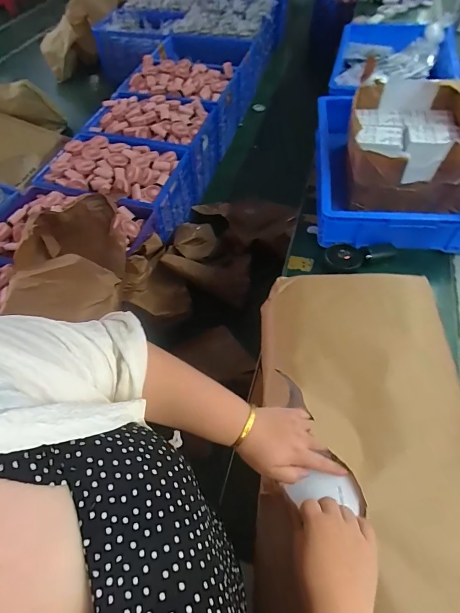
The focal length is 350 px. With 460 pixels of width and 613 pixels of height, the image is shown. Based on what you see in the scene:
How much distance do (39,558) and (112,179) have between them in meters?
1.535

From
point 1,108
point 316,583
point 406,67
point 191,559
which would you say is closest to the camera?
point 191,559

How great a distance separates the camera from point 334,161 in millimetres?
1068

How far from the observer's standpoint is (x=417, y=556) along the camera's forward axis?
431mm

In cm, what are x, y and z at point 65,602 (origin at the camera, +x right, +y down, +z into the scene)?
(-9.7, 17.3, 20.6)

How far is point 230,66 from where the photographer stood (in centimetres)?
192.5

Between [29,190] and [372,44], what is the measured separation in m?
1.463

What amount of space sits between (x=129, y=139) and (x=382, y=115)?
1083 mm

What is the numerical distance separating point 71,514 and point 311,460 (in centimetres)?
33.0

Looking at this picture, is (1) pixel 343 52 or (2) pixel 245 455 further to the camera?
(1) pixel 343 52

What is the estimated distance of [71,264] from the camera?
3.456 feet

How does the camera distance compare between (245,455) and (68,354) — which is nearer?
(68,354)

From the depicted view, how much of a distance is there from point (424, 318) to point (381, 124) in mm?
718

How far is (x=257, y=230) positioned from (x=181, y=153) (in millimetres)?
511

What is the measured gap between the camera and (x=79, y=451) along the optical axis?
0.270m

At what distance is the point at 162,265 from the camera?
1.437 metres

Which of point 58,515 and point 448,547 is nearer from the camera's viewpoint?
point 58,515

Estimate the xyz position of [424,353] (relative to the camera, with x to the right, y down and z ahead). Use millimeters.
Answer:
(300, 72, 557)

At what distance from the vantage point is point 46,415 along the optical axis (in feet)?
0.834

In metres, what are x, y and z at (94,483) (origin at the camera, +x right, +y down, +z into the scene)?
(-0.102, 0.132, 0.261)

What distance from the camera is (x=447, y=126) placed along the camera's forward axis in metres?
0.939

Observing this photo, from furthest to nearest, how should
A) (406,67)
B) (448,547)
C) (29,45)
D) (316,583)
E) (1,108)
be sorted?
(29,45), (1,108), (406,67), (448,547), (316,583)

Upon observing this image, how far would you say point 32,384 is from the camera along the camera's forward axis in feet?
0.868
